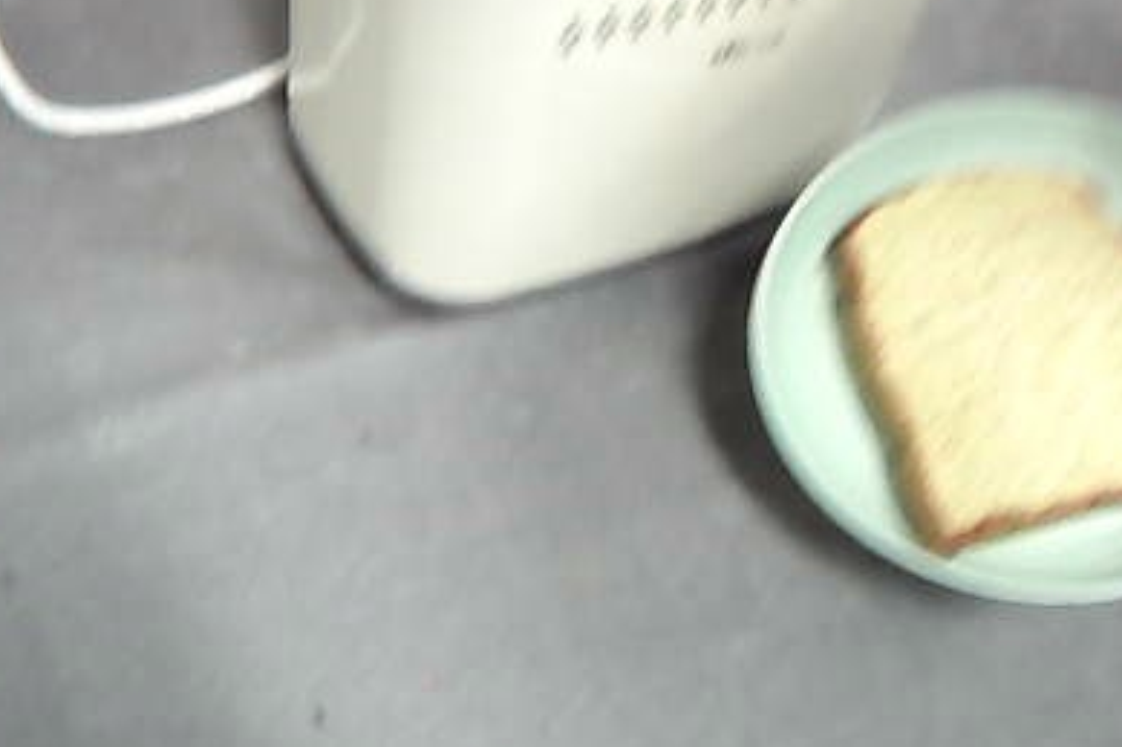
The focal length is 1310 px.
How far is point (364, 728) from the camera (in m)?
0.46
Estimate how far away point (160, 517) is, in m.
0.49
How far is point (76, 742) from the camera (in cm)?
44.7
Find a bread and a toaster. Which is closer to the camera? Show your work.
Bread: pixel (1034, 382), depth ~ 51.4 cm
Toaster: pixel (566, 70), depth ~ 44.6 cm
Compare the depths: 44.6 < 51.4
Closer to the camera: toaster
